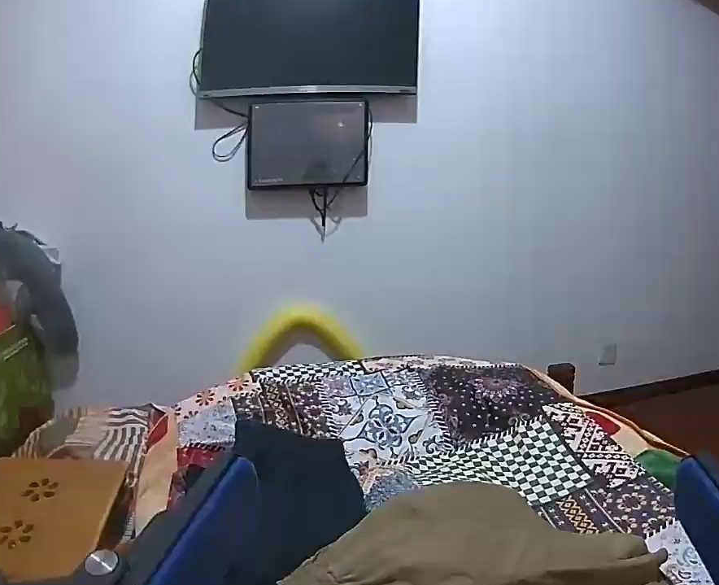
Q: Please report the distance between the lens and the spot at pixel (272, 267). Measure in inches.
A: I'd say 67.1 in.
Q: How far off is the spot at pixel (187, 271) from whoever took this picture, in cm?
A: Depth: 166.4 cm.
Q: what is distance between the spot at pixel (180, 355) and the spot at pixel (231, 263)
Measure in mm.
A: Roughly 376 mm in a straight line.
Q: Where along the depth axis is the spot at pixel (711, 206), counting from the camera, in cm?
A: The camera is 189.8 cm from the spot at pixel (711, 206).
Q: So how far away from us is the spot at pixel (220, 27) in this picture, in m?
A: 1.451 m or so.
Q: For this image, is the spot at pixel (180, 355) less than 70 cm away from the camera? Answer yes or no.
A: no
